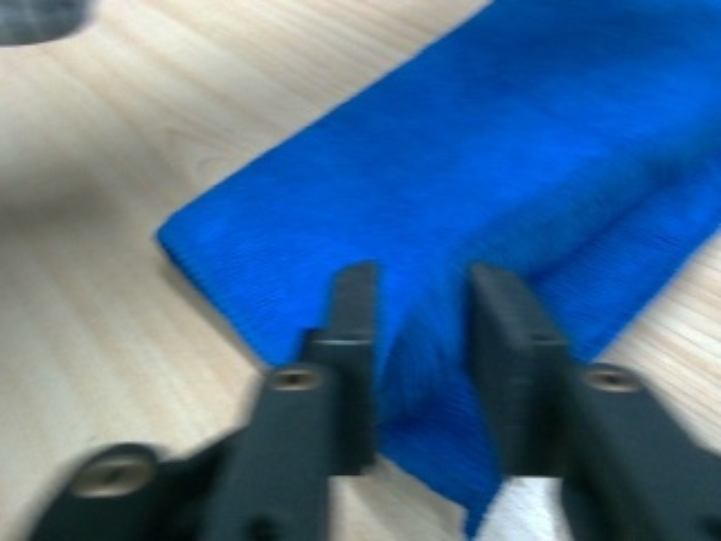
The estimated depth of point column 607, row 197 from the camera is 15.9 centimeters.
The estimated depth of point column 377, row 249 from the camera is 16.5 centimeters.
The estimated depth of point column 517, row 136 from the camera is 18.5 centimeters.
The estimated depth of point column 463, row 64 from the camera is 21.1 centimeters.
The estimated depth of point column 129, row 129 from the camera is 23.3 centimeters.
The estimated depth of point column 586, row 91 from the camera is 19.3 centimeters.
